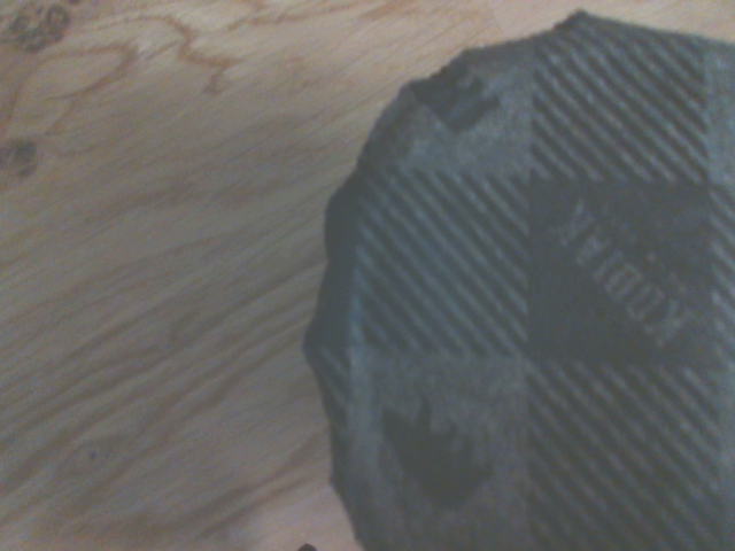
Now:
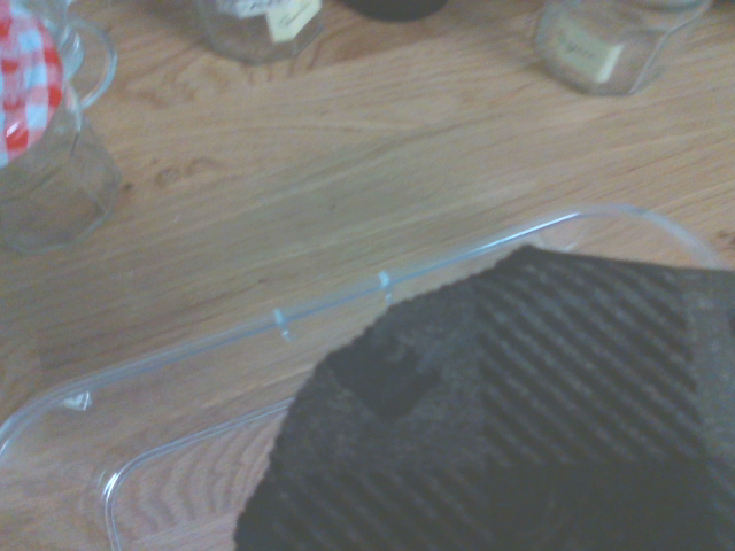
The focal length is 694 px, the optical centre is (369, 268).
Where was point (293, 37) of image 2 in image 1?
out of view
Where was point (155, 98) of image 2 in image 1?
out of view
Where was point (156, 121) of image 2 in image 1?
out of view
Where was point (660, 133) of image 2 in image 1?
out of view
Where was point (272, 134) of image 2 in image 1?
out of view
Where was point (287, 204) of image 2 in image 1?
out of view
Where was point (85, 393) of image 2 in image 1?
out of view
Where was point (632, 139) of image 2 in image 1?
out of view
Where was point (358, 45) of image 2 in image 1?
out of view
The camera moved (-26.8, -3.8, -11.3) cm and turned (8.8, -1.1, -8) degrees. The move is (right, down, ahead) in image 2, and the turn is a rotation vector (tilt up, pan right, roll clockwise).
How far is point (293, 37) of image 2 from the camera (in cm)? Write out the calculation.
In image 1: out of view, so can't triangulate
Estimated depth ≈ 37.9 cm
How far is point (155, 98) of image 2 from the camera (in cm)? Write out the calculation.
In image 1: out of view, so can't triangulate
Estimated depth ≈ 37.5 cm
